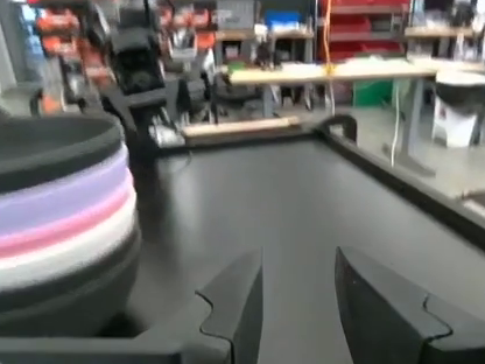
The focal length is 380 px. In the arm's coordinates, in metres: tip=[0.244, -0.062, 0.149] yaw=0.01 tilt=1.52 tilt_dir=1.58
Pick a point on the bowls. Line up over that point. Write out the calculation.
Bowls: pixel (16, 223)
Spot straight below the gripper: below the image
Gap right in the image ≈ -0.142 m
Gap up in the image ≈ 0.083 m
Image right, in the arm's axes = (cos(yaw), sin(yaw)) = (cos(0.01), sin(0.01)) = (1.000, 0.010)
Image up, in the arm's axes = (-sin(yaw), cos(yaw)) = (-0.010, 1.000)
Move = gap right × image right + gap up × image up = -0.142 × (1.000, 0.010) + 0.083 × (-0.010, 1.000) = (-0.143, 0.082) m
Target = tip + move = (0.244, -0.062) + (-0.143, 0.082) = (0.101, 0.020) m
Length of the move = √((-0.143)² + 0.082²) = 0.165 m
Lined up before the move (within 0.02 m)? 0.165 ≥ 0.02, so no
